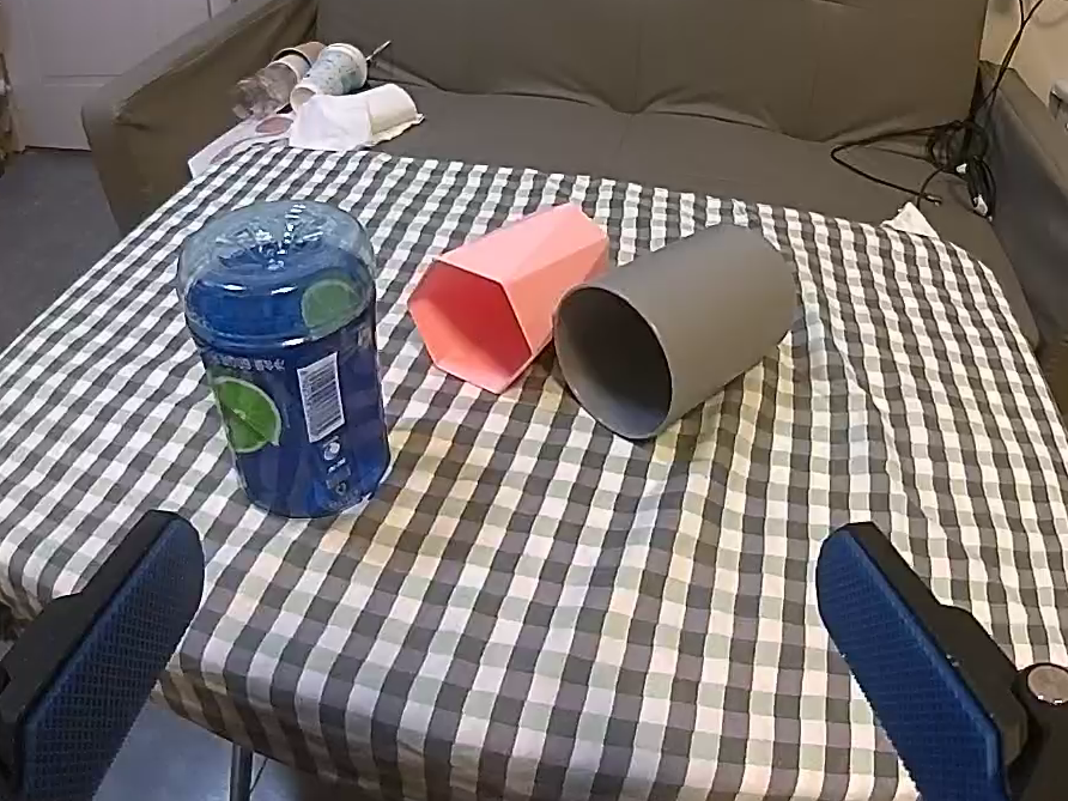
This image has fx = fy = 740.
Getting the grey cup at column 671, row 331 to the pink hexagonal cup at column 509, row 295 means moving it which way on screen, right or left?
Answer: Left
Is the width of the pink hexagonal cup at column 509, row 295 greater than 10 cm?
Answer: Nope
